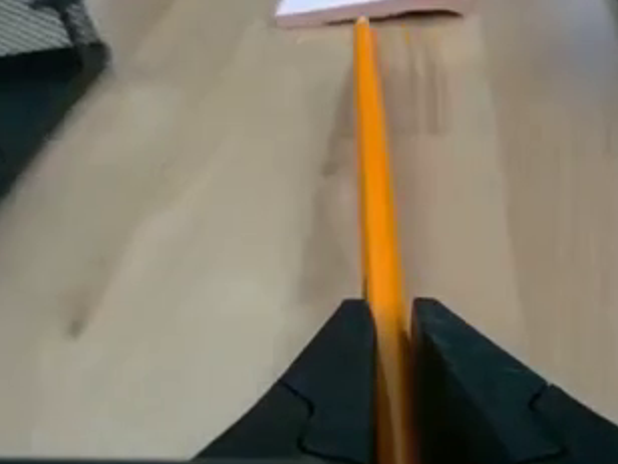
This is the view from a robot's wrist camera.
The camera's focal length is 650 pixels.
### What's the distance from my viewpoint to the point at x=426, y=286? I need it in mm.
139 millimetres

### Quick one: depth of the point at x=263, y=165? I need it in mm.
186 millimetres

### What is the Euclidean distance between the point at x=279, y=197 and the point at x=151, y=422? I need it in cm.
7.1 centimetres

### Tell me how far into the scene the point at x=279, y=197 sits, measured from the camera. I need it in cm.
17.2 centimetres

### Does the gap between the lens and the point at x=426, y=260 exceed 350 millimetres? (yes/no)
No

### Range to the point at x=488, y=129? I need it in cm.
18.4 centimetres

